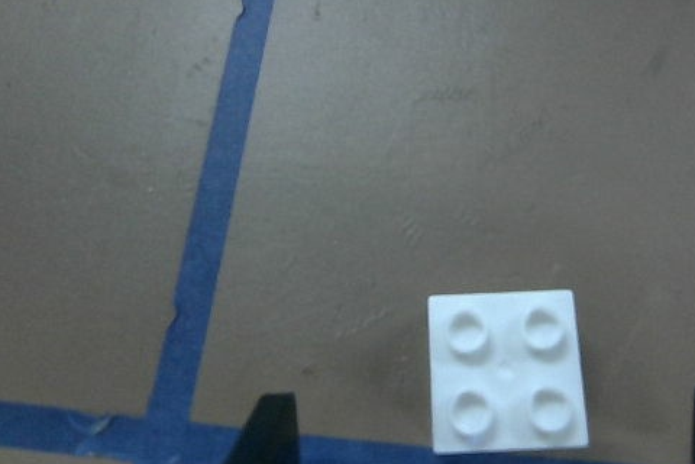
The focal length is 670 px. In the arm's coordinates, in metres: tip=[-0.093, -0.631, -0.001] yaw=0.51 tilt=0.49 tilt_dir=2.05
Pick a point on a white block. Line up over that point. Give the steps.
White block: pixel (504, 348)
Going straight down, the gripper lands at: (491, 409)
Offset right in the picture: about 0.001 m
Offset up in the picture: about 0.011 m
Picture right, in the arm's axes = (cos(yaw), sin(yaw)) = (cos(0.51), sin(0.51)) = (0.873, 0.488)
Picture up, in the arm's axes = (-sin(yaw), cos(yaw)) = (-0.488, 0.873)
Move = offset right * picture right + offset up * picture up = 0.001 * (0.873, 0.488) + 0.011 * (-0.488, 0.873) = (-0.004, 0.010) m
Goal = tip + move = (-0.093, -0.631) + (-0.004, 0.010) = (-0.097, -0.621) m
Length of the move = sqrt((-0.004)^2 + 0.010^2) = 0.011 m
Lined up already (within 0.02 m)? 0.011 < 0.02, so yes
